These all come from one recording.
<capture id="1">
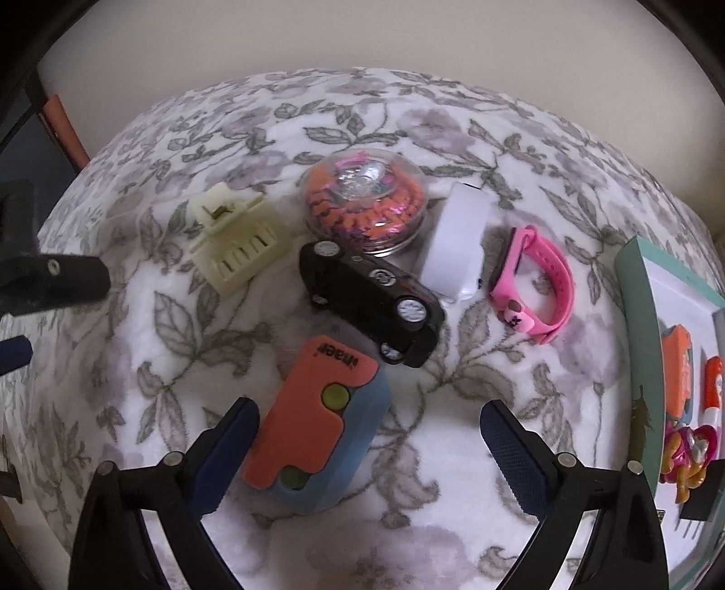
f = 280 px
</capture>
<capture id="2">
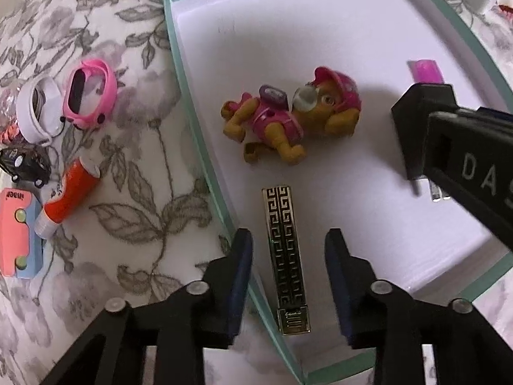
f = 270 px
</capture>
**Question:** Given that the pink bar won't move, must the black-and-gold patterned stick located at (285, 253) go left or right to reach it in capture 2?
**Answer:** right

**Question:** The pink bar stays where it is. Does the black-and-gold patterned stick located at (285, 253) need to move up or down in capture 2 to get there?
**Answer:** up

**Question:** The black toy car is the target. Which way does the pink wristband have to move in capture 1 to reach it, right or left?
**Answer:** left

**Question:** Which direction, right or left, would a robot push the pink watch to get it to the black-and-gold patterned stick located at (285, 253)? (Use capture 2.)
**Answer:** right

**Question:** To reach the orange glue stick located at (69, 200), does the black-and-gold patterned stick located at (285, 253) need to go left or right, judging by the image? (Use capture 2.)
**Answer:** left

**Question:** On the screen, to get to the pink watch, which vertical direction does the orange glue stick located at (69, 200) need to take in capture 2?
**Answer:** up

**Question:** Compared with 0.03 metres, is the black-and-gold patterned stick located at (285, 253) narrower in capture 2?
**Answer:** yes

